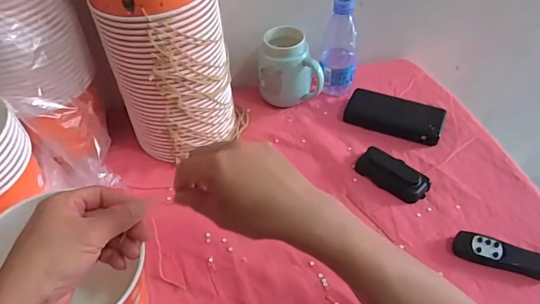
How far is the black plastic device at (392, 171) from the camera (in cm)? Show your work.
Opposite edges: (358, 157), (425, 196)
Physical span ≈ 11.5 cm
Span in pixels = sqrt((425 - 358)^2 + (196 - 157)^2) = 78 px
Focal length ≈ 410 px
Distance = focal length * physical span / span in pixels = 410 * 11.5 / 78 = 60.4 cm
